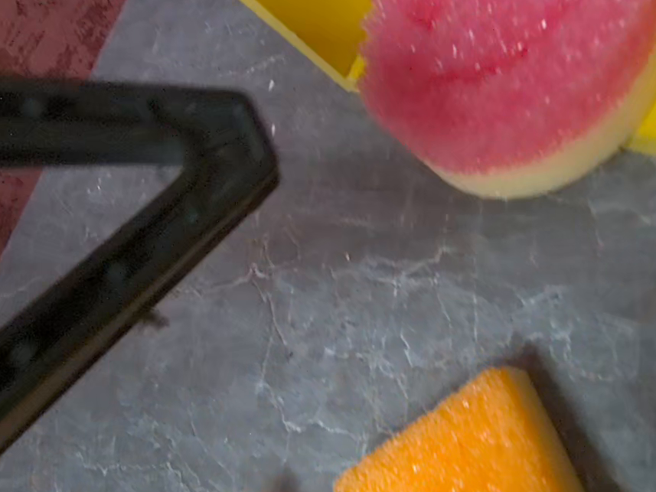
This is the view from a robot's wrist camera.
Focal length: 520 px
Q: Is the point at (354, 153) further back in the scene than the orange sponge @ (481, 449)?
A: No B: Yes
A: B
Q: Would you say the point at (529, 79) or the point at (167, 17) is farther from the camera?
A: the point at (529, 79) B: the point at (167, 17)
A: B
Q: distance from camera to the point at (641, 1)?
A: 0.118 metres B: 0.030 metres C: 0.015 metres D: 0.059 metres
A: A
